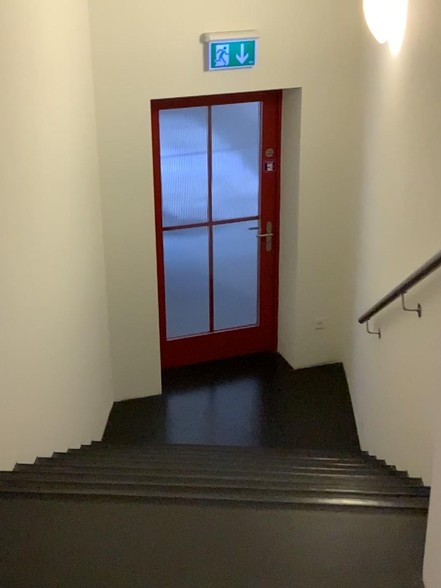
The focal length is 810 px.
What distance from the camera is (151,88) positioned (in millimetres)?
4895

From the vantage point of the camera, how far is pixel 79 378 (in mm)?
4406

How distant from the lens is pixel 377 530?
2319 mm

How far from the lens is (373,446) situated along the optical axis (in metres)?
4.50

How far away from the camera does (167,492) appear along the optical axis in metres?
2.58

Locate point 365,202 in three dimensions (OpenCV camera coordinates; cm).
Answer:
(85, -53, 475)

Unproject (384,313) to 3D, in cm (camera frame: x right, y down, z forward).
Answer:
(80, 9, 403)

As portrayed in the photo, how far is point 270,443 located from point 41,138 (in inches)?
86.6

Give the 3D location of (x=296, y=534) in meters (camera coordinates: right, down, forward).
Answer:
(0.21, 0.66, 2.30)

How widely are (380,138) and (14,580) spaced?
9.84ft

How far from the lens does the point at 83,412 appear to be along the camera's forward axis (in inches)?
180

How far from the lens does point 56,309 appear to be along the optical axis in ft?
12.7

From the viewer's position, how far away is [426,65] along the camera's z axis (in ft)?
10.2

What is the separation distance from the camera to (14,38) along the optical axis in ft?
10.4
